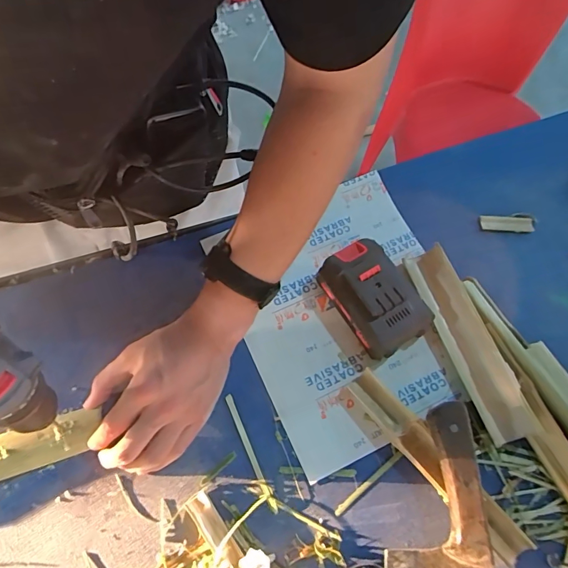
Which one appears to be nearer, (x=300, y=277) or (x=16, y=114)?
(x=16, y=114)

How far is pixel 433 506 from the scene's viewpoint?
0.38 meters

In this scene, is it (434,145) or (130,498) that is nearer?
(130,498)

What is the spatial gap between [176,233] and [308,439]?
0.27 m

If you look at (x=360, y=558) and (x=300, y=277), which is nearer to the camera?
(x=360, y=558)

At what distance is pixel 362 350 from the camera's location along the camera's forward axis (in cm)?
43.6

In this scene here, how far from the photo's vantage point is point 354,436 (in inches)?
15.77

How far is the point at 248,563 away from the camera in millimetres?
346

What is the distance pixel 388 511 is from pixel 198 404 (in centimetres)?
19.8

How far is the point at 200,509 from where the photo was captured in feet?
1.21

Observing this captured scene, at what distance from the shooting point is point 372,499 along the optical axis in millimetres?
381

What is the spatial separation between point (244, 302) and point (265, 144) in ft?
0.45

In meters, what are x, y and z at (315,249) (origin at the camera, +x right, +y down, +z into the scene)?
(0.037, -0.040, 0.486)

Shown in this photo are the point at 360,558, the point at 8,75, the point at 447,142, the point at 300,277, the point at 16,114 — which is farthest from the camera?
the point at 447,142

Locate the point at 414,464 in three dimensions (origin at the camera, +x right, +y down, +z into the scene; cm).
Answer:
(12.0, 16.6, 38.4)

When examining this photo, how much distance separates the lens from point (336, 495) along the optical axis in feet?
1.25

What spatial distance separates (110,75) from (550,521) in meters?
0.49

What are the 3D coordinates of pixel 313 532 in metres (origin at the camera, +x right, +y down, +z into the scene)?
(0.026, 0.219, 0.368)

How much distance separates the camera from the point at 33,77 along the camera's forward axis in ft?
0.66

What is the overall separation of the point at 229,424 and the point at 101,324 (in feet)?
0.57

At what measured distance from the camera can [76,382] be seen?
0.41 meters

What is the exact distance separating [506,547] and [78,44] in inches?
18.78

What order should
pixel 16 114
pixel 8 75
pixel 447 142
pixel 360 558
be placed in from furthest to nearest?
pixel 447 142 → pixel 360 558 → pixel 16 114 → pixel 8 75
